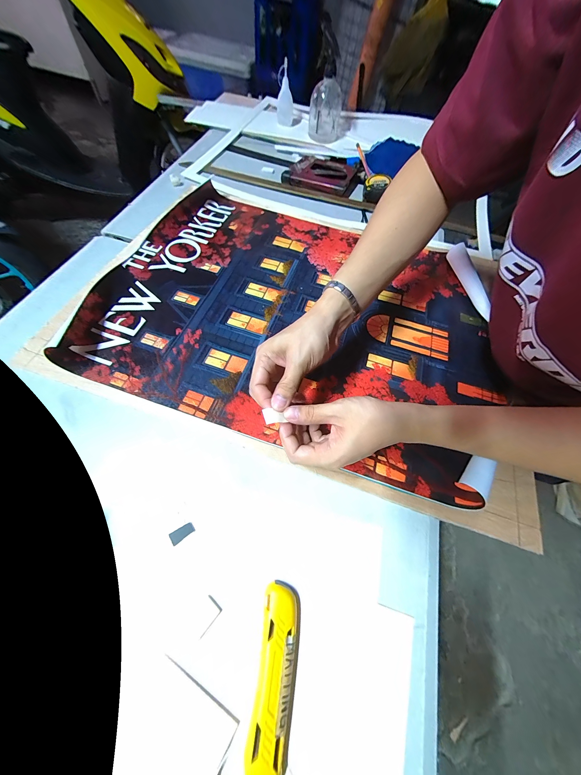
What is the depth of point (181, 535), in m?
0.277
